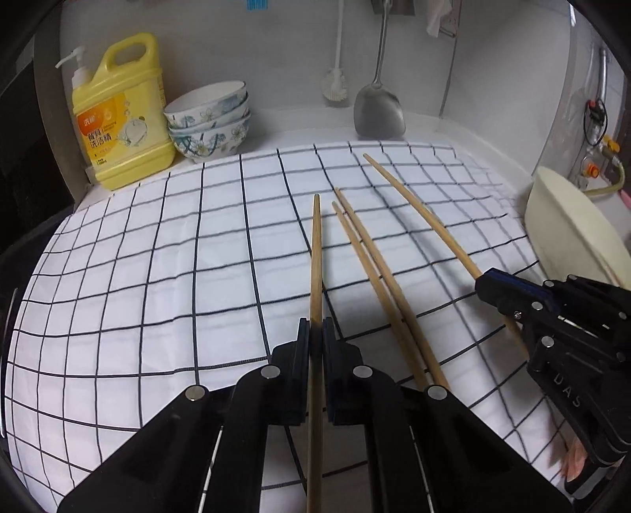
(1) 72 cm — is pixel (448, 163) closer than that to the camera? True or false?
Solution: True
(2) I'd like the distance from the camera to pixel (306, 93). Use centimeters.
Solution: Approx. 33.4 cm
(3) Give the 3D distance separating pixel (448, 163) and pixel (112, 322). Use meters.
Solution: Approx. 0.444 m
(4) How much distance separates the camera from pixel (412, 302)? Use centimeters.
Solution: Approx. 16.4 cm
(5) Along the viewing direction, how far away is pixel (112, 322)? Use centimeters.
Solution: Approx. 13.7 cm
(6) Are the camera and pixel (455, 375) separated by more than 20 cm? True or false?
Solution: False
